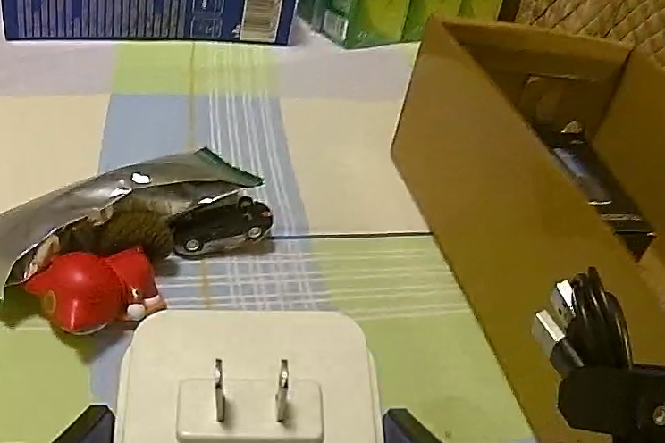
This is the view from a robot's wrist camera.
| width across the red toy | 42 millimeters. |
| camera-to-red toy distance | 348 millimeters. |
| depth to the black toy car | 424 millimeters. |
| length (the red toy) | 65 millimeters. |
